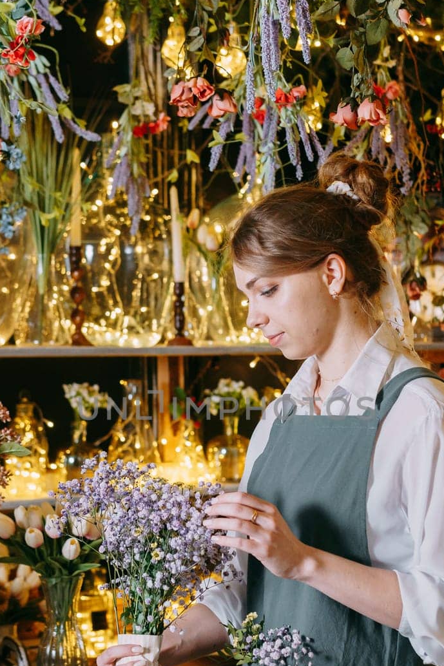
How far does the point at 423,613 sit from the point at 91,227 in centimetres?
151

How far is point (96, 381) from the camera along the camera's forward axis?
9.33ft

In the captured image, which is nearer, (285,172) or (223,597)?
(223,597)

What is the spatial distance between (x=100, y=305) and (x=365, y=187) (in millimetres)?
1048

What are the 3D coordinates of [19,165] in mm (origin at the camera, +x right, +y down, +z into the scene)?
(-397, -325, 1908)

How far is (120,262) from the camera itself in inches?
100

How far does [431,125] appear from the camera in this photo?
2.79 m

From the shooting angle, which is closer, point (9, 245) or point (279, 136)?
point (9, 245)

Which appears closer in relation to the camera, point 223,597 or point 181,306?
point 223,597

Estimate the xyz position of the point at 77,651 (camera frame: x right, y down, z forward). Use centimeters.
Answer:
(-28, 60, 178)

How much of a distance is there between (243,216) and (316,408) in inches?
14.2

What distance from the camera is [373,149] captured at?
7.11 feet

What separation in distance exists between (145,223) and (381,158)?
27.1 inches

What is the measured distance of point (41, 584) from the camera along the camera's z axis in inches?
71.7

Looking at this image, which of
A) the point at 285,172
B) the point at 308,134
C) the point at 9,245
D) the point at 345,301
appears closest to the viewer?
the point at 345,301

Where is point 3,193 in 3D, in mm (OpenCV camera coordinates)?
(-522, -332, 2330)

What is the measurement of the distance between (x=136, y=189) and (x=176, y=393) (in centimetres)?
67

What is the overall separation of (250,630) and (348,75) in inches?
83.2

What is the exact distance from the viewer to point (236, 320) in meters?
2.67

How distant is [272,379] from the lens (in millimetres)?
3099

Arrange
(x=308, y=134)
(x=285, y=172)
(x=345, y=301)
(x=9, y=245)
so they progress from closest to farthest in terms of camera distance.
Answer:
(x=345, y=301)
(x=308, y=134)
(x=9, y=245)
(x=285, y=172)

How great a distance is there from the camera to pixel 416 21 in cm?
169

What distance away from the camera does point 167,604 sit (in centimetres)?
132
